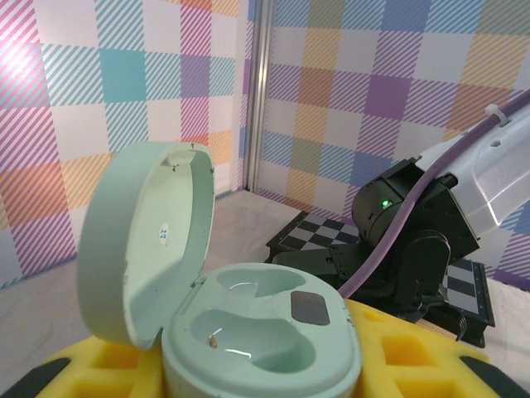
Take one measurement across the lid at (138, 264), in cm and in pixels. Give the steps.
True size: about 3.8 cm
Edges: (121, 343), (166, 141)
Size in pixels = sqrt((166 - 121)^2 + (343 - 141)^2) = 207 px
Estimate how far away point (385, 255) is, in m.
0.230
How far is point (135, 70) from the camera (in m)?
0.591
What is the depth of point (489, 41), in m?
0.591
